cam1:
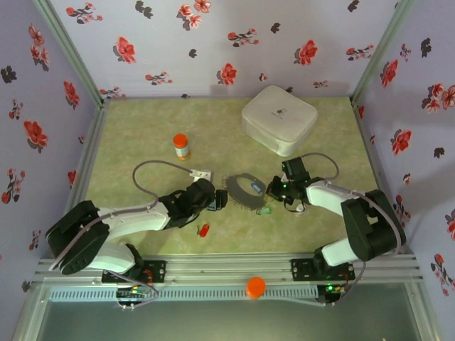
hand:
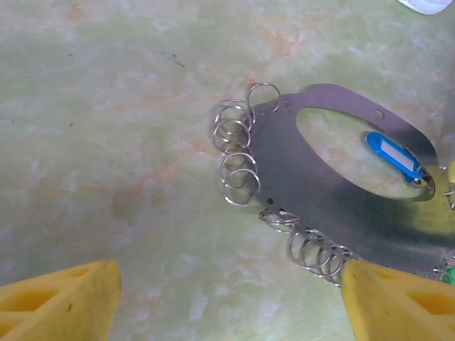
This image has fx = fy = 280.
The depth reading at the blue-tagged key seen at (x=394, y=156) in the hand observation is 20.0 centimetres.
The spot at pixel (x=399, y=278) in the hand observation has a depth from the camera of 7.7 centimetres.
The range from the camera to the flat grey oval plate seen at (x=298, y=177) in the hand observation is 18.2 centimetres.
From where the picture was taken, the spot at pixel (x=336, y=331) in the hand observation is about 15.8 centimetres away.
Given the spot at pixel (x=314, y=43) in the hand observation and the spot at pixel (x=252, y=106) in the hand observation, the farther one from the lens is the spot at pixel (x=314, y=43) in the hand observation.
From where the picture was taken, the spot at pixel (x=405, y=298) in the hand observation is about 6.7 centimetres away.
